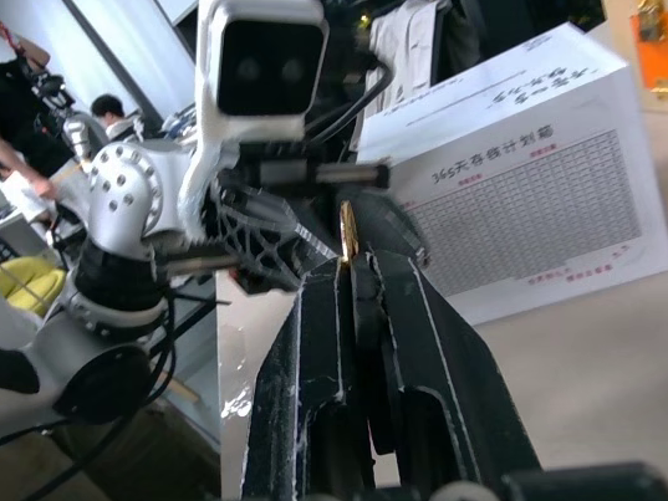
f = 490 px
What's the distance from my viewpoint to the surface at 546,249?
The surface at 546,249 sits about 32.2 centimeters away.

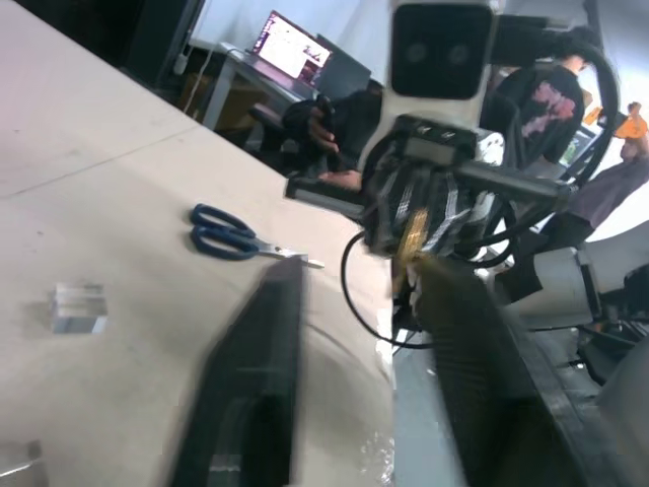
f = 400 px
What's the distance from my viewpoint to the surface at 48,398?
The surface at 48,398 sits about 21.7 centimeters away.

